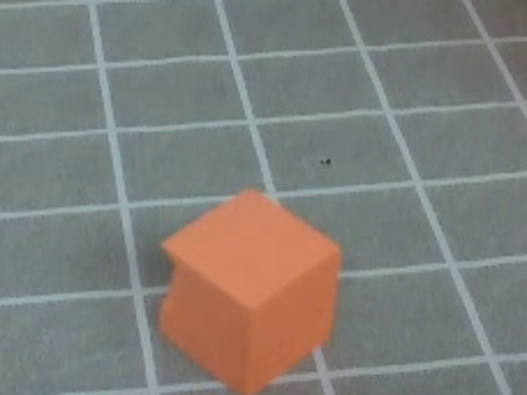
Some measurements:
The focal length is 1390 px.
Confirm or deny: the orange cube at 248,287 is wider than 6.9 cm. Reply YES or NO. NO.
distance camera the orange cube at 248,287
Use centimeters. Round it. I'd say 37 cm.
